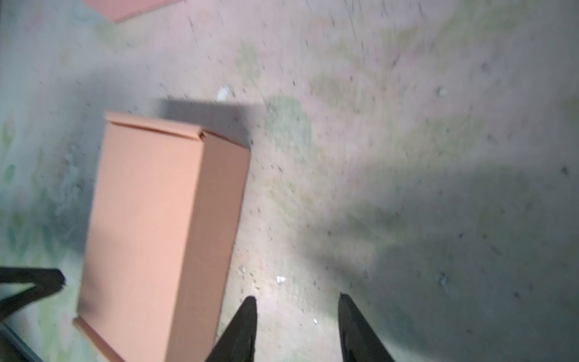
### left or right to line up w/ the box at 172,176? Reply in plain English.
With the gripper as reference, the box at 172,176 sits to the left.

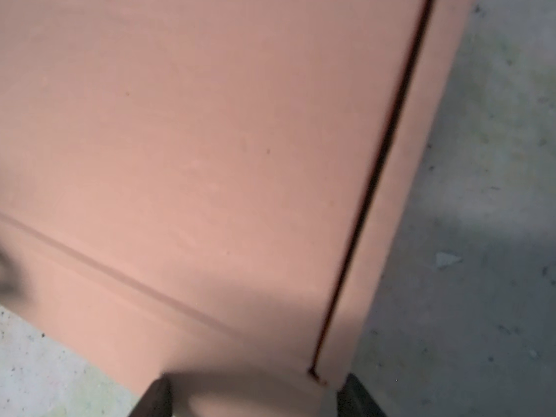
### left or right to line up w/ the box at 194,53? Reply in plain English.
With the gripper as reference, the box at 194,53 sits to the left.

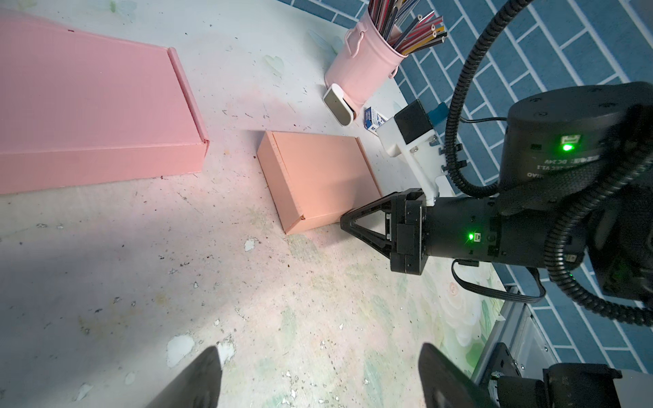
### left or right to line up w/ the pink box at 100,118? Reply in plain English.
With the gripper as reference, the pink box at 100,118 sits to the left.

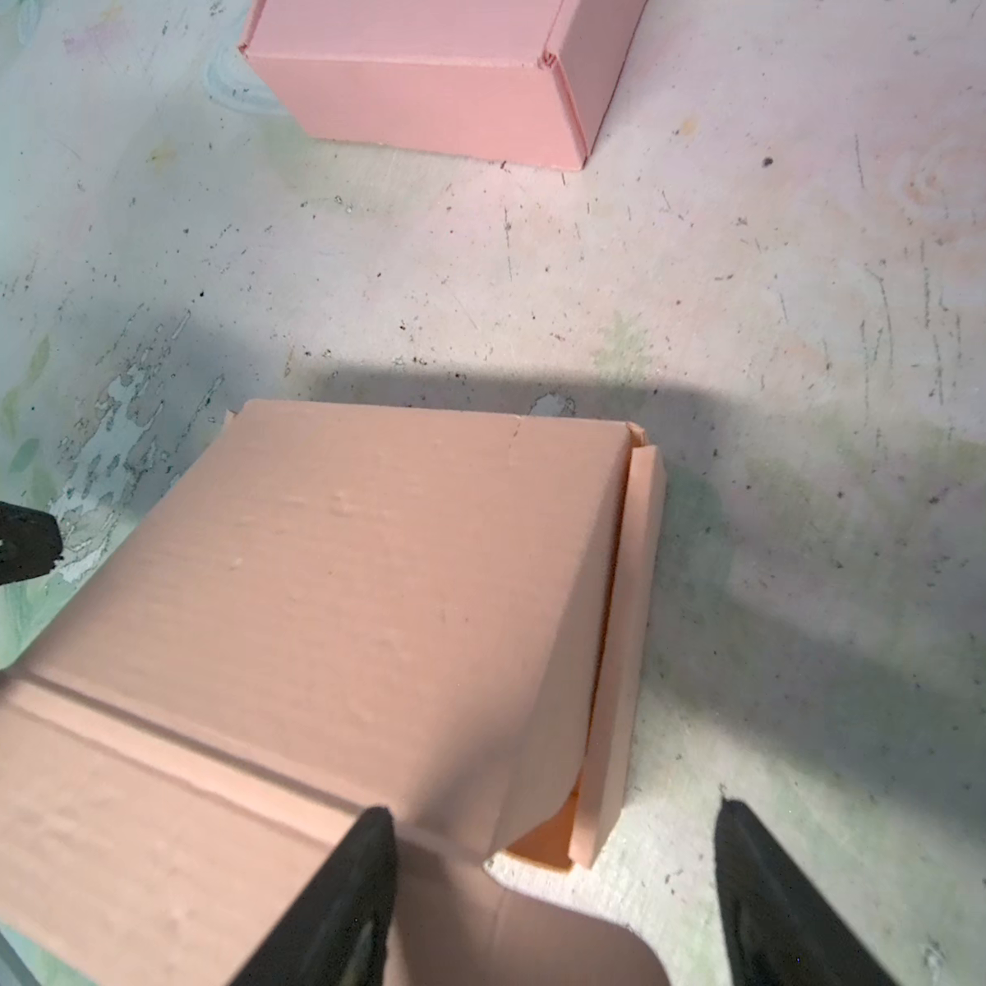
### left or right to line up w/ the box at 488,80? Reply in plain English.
With the gripper as reference, the box at 488,80 sits to the left.

